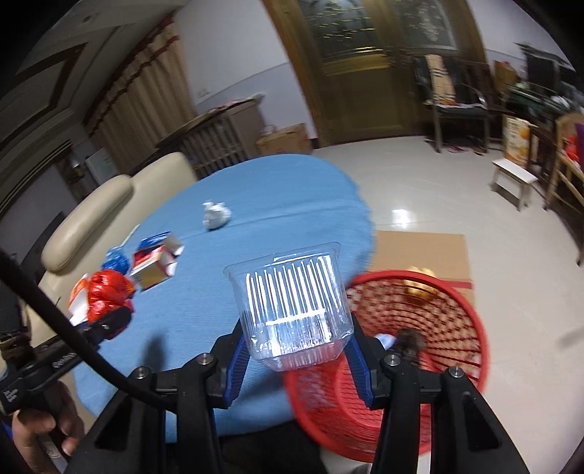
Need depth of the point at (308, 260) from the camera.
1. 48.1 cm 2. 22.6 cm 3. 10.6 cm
3
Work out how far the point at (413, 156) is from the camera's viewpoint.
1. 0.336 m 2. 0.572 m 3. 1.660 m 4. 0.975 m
3
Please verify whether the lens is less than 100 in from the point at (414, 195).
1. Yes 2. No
1
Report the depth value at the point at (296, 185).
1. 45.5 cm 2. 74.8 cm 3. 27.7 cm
1
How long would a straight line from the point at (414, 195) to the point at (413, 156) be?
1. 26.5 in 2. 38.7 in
1
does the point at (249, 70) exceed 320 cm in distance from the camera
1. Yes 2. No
2
